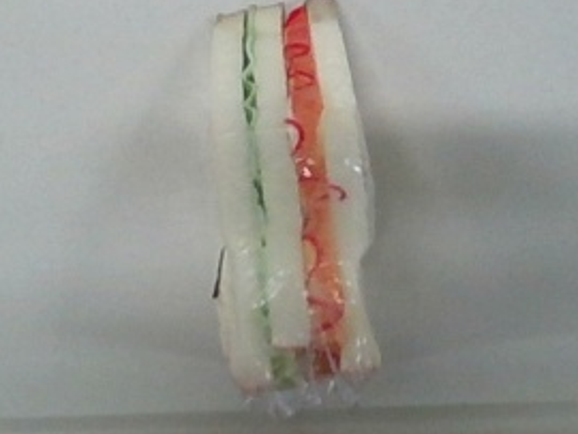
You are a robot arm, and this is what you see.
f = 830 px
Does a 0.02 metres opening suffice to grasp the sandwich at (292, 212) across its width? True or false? false
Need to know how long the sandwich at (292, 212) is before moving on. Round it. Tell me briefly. Around 0.14 metres, longest side.
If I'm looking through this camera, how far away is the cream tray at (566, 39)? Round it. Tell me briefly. About 0.32 metres.
